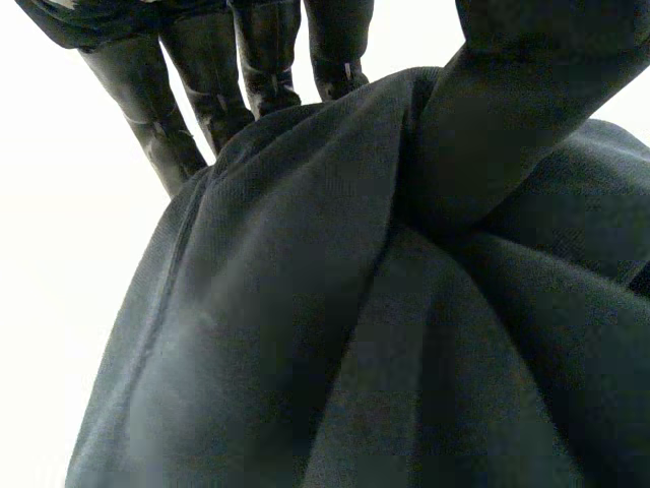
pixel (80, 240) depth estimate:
0.562 metres
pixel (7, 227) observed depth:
0.565 metres
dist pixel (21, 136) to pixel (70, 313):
0.276 metres
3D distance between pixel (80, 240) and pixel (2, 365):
0.189 metres
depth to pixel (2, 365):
0.524 metres
